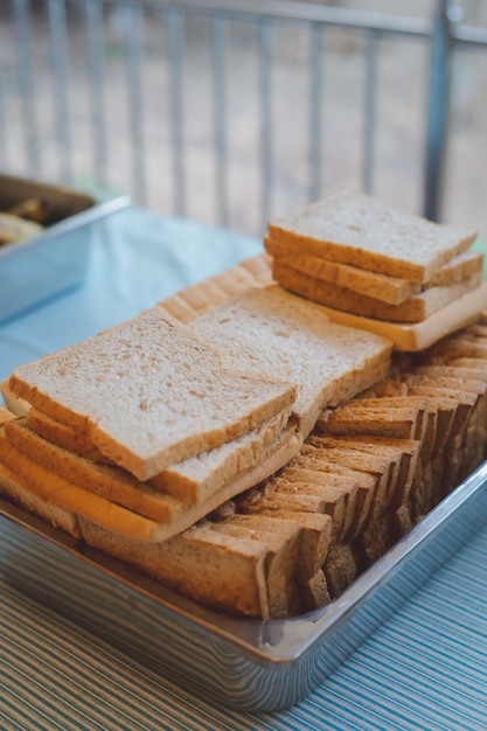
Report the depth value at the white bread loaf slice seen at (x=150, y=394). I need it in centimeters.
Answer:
69.5
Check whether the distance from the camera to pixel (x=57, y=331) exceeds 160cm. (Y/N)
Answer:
N
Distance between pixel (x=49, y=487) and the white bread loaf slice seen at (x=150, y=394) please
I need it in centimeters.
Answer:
7.1
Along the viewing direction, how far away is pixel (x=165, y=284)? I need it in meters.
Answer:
0.976
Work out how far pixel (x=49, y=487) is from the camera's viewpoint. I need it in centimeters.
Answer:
67.2
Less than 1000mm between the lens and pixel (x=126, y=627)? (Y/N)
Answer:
Y
